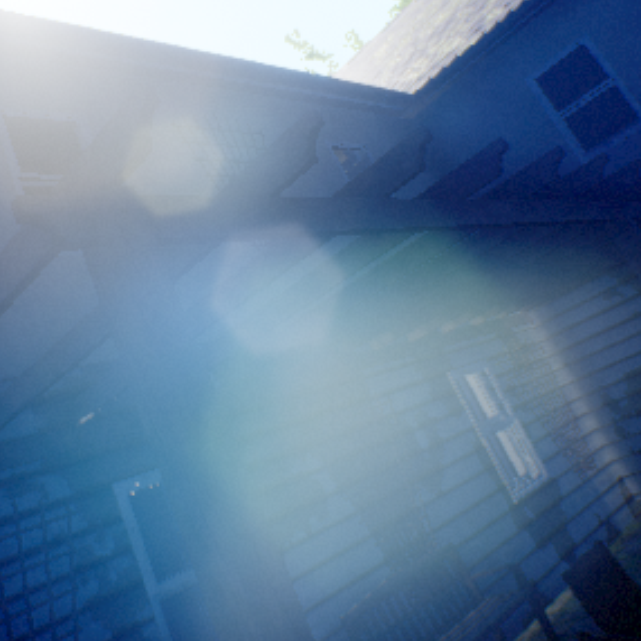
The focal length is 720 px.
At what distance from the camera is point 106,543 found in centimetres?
512

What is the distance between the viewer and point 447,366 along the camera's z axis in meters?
9.35

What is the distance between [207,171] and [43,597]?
4616mm

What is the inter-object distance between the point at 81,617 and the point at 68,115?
174 inches

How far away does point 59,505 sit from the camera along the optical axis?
16.3ft

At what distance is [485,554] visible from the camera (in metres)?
8.14

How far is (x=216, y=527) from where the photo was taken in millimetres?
1896

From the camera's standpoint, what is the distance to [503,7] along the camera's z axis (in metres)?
11.2

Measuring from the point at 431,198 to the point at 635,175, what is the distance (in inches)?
95.8

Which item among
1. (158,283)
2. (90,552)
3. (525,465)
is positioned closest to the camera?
(158,283)

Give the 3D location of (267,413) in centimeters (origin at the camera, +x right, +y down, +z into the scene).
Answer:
(-52, 82, 679)

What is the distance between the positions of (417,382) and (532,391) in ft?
8.17

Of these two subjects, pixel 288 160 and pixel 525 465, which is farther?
pixel 525 465

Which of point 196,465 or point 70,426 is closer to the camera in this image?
point 196,465

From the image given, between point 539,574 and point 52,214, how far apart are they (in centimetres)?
791

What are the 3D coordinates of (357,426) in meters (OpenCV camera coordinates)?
(0.32, 1.02, 7.57)

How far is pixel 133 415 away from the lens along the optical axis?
5650 millimetres

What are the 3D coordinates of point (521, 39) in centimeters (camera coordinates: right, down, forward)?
(303, -434, 1102)

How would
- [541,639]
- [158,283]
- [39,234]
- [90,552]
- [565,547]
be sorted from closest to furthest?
[158,283] < [39,234] < [90,552] < [541,639] < [565,547]

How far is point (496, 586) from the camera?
8026 millimetres

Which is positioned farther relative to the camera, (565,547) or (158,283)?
(565,547)

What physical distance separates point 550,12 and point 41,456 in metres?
9.61

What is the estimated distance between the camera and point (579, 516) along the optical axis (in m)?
9.85
